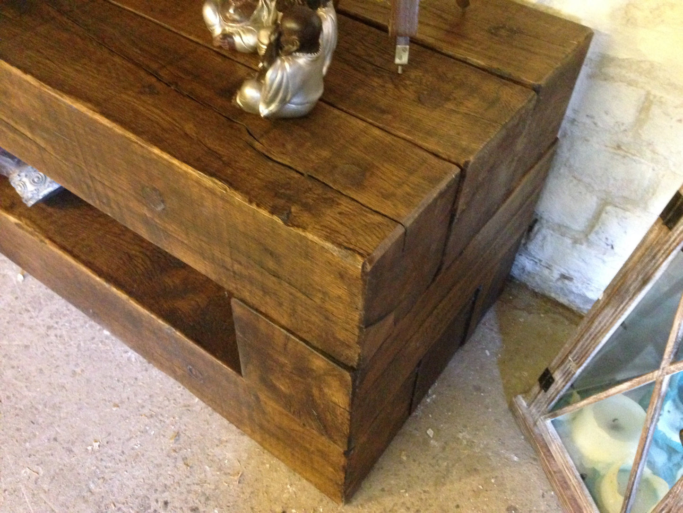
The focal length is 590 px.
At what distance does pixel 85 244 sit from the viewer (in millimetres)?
1155

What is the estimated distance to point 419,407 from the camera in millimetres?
1215

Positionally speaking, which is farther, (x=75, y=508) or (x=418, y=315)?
(x=75, y=508)

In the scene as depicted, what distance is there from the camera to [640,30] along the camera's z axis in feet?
3.16

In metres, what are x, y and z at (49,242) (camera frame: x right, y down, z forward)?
(-0.57, -0.03, 1.15)

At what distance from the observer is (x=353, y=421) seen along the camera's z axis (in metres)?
0.84

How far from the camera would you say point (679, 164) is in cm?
104

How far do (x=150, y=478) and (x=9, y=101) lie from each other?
27.5 inches

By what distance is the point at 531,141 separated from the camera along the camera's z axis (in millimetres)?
945

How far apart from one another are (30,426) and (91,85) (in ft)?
2.39

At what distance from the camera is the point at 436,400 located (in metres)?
1.23

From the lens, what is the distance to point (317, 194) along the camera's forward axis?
681mm

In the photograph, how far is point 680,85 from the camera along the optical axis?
38.2 inches

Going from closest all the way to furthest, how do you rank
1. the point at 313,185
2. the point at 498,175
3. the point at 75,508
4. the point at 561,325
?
the point at 313,185 → the point at 498,175 → the point at 75,508 → the point at 561,325

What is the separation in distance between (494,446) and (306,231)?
74cm

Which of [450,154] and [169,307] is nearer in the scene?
[450,154]

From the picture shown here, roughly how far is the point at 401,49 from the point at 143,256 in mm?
646

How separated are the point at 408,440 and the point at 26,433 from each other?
748mm

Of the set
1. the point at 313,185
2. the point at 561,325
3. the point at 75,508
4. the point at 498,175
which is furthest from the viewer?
the point at 561,325

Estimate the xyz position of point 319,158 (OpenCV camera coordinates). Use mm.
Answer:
(-27, -119, 722)

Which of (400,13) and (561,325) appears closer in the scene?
(400,13)

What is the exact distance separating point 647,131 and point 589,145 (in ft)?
0.36

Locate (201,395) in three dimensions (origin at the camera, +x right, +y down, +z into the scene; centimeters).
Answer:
(-28, 28, 118)
